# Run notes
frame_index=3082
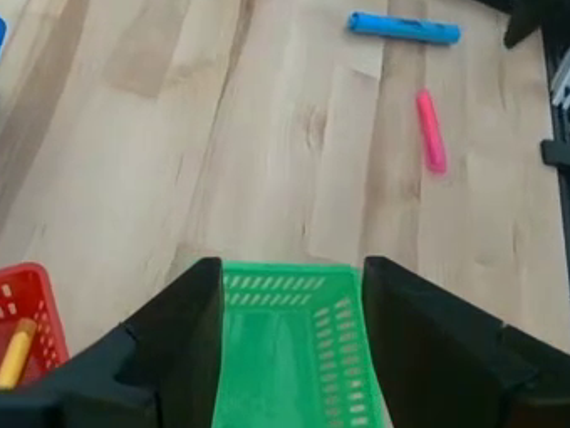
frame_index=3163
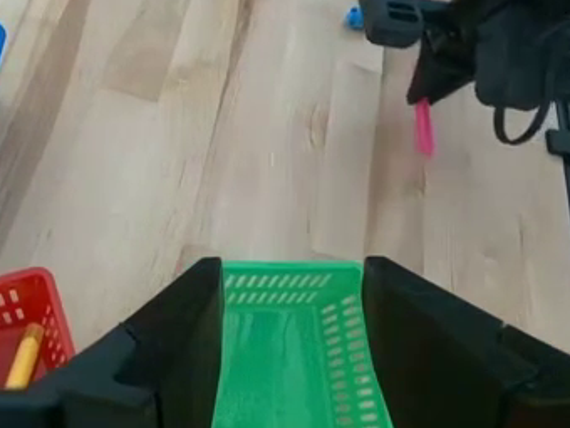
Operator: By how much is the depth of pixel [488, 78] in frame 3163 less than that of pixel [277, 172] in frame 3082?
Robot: 7.5 centimeters
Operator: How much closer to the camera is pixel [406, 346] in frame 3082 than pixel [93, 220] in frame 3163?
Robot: 27.2 centimeters
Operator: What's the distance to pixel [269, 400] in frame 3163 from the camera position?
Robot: approximately 34.8 centimeters
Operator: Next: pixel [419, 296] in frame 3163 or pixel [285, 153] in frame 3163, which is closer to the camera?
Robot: pixel [419, 296] in frame 3163
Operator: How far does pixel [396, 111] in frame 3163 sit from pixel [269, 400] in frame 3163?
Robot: approximately 27.7 centimeters
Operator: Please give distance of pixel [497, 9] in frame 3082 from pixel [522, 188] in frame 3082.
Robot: approximately 23.1 centimeters
